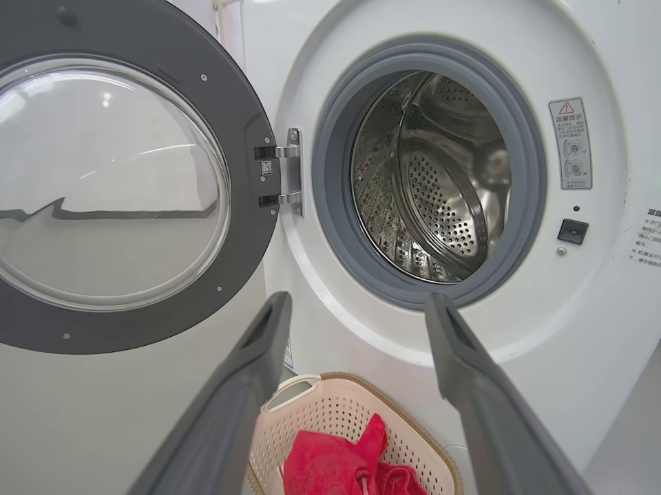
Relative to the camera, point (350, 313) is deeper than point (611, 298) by 11 in.
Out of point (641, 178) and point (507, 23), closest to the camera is point (641, 178).
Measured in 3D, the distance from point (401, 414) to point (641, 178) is 16 in.
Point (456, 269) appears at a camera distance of 29 in.
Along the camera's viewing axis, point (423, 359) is 18 in out.
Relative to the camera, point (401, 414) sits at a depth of 19 in.
